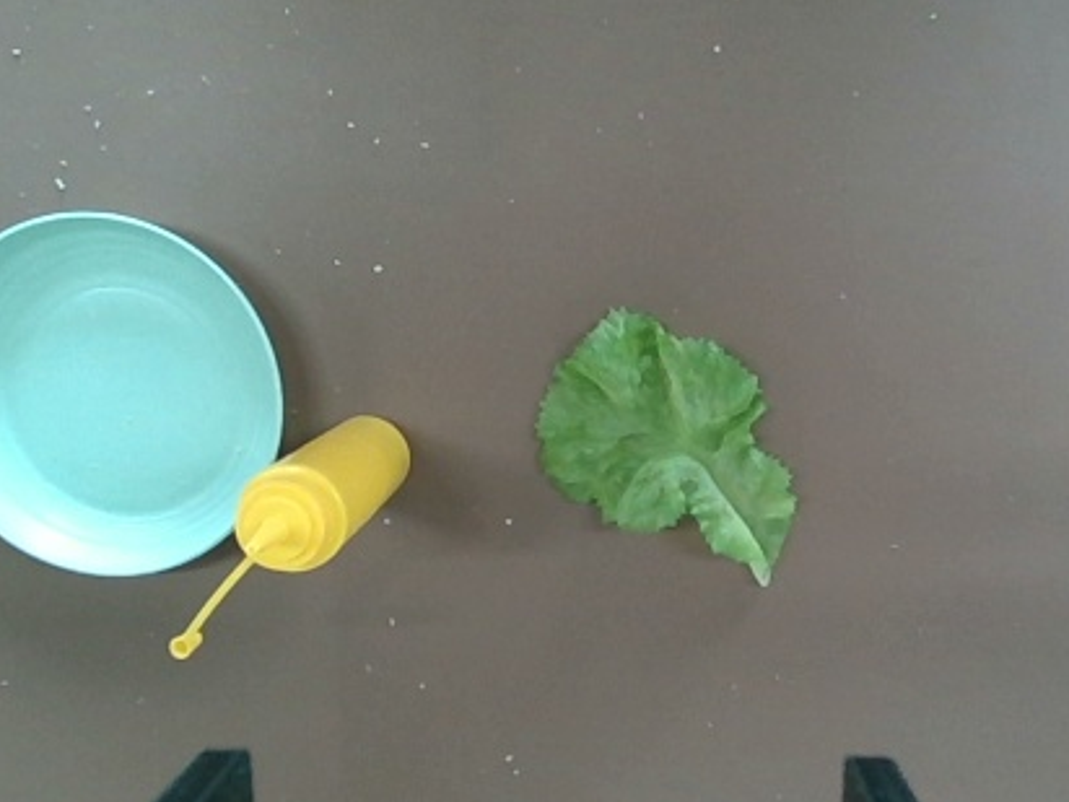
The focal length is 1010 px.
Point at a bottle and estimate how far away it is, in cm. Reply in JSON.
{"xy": [310, 502], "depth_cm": 41.8}
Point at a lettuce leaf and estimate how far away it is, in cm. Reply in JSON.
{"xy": [649, 411], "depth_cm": 55.0}
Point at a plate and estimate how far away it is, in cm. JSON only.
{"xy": [102, 390], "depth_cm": 55.7}
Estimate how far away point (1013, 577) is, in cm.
57.1
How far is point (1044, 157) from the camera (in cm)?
53.2
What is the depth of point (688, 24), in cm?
52.5
